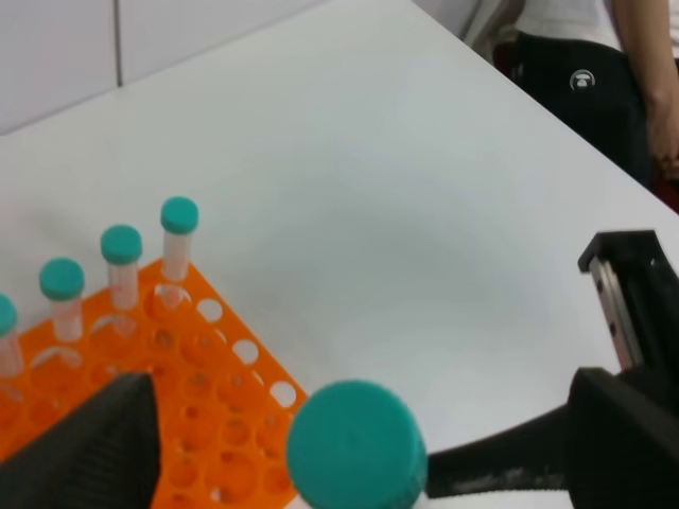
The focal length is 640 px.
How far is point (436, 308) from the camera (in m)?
0.48
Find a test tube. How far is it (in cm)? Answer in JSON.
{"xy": [62, 278], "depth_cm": 30.9}
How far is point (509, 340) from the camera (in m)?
0.48
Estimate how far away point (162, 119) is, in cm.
50.2
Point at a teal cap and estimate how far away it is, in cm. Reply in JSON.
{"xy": [357, 455], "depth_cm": 8.5}
